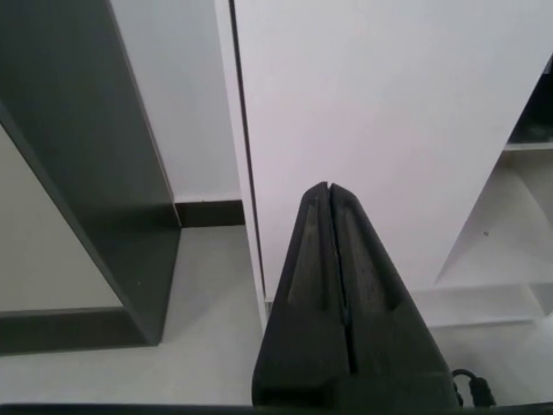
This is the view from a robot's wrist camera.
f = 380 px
(1) Depth to the closed door at (393, 115), please.
Solution: 32.3 cm
(2) More than 60 cm between the camera and point (237, 211)?
Solution: Yes
(3) In this picture, how far from the camera is point (220, 123)?
Solution: 64.0 cm
(4) Say whether point (15, 90) sits closer to the lens than point (401, 248) does.
Solution: Yes
